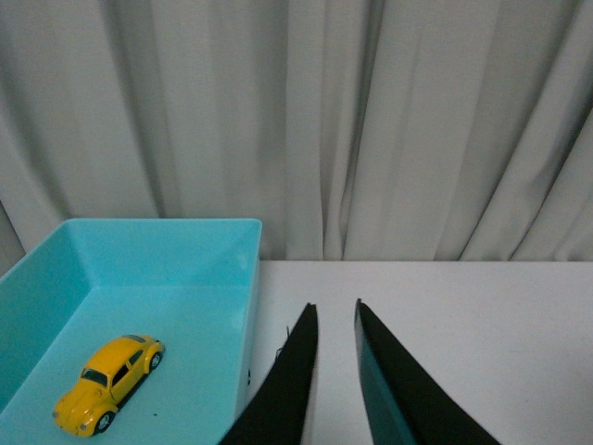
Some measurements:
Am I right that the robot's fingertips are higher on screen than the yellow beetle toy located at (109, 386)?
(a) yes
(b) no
(a)
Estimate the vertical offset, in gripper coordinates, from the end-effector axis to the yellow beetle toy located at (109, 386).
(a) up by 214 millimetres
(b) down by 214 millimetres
(b)
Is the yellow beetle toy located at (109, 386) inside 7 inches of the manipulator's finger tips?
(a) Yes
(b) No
(b)
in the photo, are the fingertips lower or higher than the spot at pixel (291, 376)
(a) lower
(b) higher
(b)
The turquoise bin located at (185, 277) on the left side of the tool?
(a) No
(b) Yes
(b)
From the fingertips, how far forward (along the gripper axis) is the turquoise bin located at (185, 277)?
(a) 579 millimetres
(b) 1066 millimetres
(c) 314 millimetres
(c)
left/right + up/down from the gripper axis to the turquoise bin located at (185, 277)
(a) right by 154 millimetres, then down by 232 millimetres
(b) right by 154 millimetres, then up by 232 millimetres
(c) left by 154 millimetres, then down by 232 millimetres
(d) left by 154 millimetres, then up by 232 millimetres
(c)
